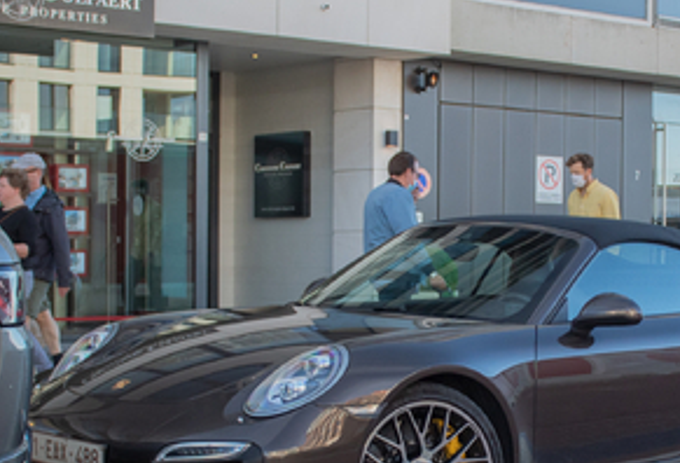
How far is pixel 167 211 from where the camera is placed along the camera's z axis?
14876mm

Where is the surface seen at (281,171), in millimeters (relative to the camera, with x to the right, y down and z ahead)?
(-701, -719, 17226)

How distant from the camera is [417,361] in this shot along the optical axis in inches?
213

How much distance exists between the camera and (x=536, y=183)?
56.4 ft

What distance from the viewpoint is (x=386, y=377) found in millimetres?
5311

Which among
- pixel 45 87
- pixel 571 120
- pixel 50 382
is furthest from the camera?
pixel 571 120

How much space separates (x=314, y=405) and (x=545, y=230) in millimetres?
1845

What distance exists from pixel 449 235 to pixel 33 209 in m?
4.65

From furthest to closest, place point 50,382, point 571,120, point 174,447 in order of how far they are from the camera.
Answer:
point 571,120
point 50,382
point 174,447

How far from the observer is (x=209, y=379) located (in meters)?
5.36

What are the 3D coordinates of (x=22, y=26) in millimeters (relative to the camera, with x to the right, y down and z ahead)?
(-2913, -1875, 13365)

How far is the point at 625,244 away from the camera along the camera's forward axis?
6.46 m

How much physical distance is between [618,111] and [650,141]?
2.38 ft

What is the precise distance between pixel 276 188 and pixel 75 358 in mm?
11118

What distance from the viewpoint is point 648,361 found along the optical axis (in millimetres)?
6122

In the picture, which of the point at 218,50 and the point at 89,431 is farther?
the point at 218,50

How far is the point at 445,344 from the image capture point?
5.56m

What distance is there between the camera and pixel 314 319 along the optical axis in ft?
20.1

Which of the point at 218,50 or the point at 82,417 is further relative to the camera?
the point at 218,50

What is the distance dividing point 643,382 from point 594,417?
0.34 m

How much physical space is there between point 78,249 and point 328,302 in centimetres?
816

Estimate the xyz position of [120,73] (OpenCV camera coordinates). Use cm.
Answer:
(-219, -158, 1446)
